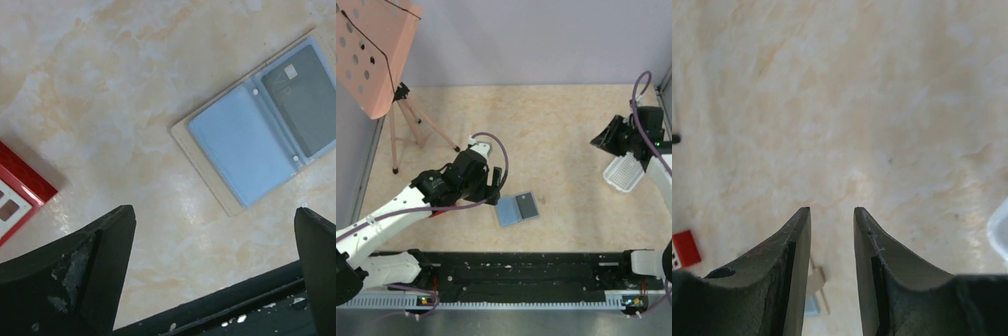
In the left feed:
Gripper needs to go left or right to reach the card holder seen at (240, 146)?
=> Right, judging by the image.
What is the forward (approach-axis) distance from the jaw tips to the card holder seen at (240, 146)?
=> Still 117 mm.
